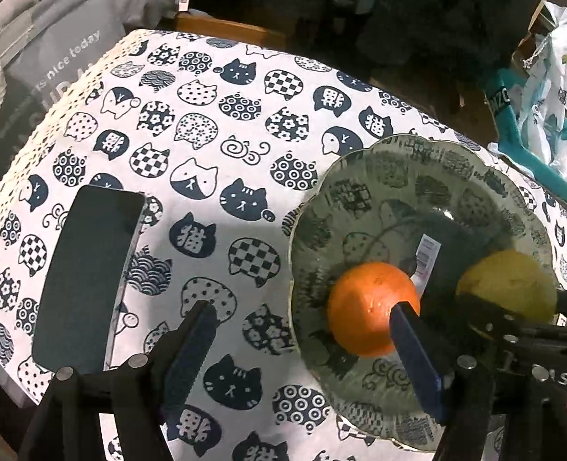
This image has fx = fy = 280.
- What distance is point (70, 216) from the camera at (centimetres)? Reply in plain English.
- The distance between the camera and point (70, 216) comes out to 19.1 centimetres.
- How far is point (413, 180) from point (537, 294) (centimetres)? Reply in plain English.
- distance from point (413, 180) to point (537, 294) is roughly 16.4 centimetres
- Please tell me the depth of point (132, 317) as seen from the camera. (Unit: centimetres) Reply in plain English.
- The range from the camera to point (132, 317) is 18.1 centimetres.
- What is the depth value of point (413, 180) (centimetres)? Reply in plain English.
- The image puts point (413, 180) at a depth of 25.0 centimetres.
